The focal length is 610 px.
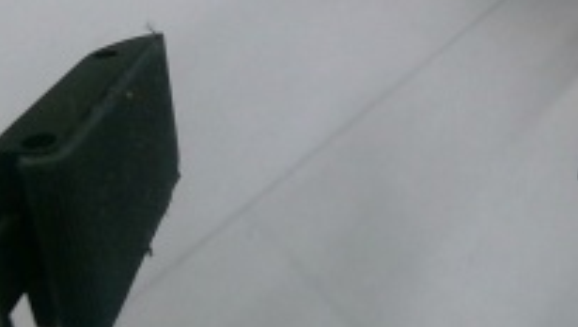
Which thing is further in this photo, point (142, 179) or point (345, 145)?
point (345, 145)

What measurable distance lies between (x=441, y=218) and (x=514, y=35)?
77mm

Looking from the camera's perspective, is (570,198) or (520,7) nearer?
(570,198)

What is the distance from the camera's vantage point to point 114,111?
89mm

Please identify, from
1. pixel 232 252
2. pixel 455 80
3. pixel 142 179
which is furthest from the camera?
pixel 455 80

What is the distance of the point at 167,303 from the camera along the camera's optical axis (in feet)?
0.533

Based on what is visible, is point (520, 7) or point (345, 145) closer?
point (345, 145)

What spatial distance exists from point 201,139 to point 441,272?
0.260 feet

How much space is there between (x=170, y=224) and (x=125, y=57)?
0.080 meters

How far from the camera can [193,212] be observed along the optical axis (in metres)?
0.174

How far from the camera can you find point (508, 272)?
0.167 meters

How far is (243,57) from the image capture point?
0.653 feet

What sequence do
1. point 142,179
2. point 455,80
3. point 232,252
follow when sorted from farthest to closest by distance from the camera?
point 455,80
point 232,252
point 142,179

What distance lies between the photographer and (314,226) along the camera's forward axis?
0.172m

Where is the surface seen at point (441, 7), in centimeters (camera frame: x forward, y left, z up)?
(21.1, -5.4, 5.6)

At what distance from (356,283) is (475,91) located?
0.248 ft

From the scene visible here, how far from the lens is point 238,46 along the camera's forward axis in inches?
7.92

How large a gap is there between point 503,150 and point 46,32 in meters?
0.150

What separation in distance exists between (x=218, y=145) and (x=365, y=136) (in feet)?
0.145

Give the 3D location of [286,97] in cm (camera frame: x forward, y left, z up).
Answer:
(19.2, 0.0, 2.1)

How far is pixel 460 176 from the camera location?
0.180m

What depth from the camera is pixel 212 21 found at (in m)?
0.206

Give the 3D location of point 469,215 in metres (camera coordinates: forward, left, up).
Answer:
(0.174, -0.052, -0.015)
